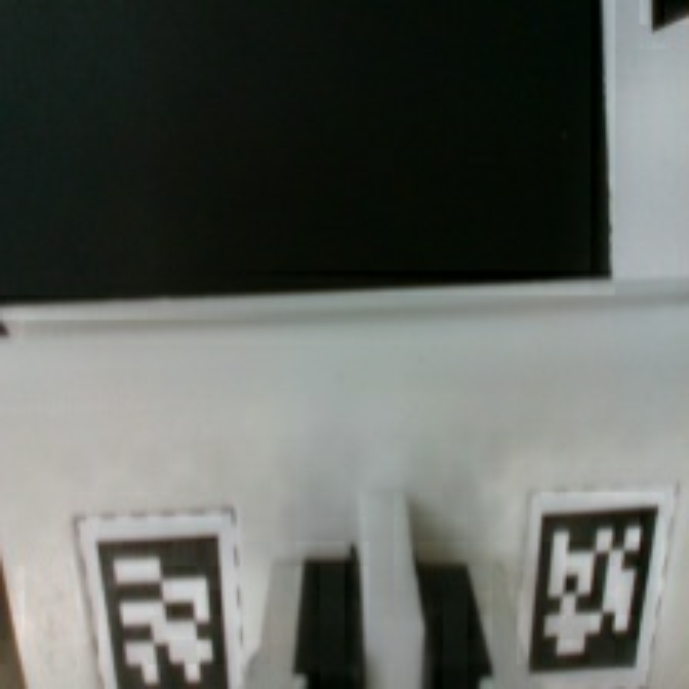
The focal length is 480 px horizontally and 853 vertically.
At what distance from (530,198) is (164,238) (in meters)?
0.088

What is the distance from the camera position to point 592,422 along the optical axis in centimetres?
10.5

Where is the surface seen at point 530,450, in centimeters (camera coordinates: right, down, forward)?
(4.0, 1.4, 10.6)

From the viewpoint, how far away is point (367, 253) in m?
0.119

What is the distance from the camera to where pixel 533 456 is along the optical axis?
0.107 meters

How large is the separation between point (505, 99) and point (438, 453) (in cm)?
4.9

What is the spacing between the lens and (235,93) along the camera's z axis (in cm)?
11.0

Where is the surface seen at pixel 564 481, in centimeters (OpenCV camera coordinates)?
(4.8, 1.8, 10.8)

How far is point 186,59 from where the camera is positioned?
108 mm

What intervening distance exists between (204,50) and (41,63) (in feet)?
0.118

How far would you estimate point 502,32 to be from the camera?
4.36 inches

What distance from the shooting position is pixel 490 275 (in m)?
0.121

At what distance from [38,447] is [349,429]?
0.065m

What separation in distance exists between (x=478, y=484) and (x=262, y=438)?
4.8 centimetres

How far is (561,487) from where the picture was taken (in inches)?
4.28

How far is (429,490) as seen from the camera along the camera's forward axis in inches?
4.24

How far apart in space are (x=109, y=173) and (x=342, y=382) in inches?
2.41

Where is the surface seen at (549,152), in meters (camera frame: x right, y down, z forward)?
(0.048, -0.025, 0.116)
